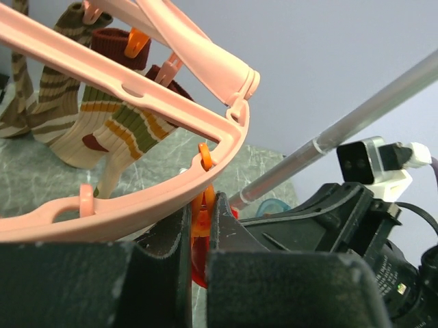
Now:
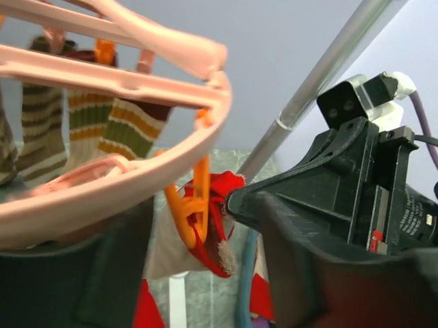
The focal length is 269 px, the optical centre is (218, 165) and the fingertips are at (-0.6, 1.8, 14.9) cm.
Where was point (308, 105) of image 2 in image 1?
[350, 135]
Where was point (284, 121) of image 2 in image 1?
[320, 144]
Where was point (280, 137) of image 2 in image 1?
[312, 157]
